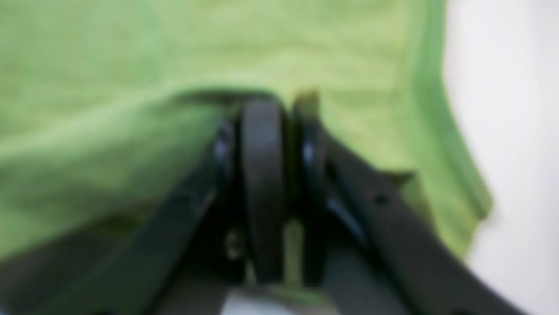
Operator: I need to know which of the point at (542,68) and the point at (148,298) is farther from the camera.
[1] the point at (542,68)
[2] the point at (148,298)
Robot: [1] the point at (542,68)
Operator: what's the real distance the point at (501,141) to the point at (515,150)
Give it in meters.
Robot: 0.008 m
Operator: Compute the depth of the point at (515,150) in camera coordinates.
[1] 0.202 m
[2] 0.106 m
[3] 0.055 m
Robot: [1] 0.202 m
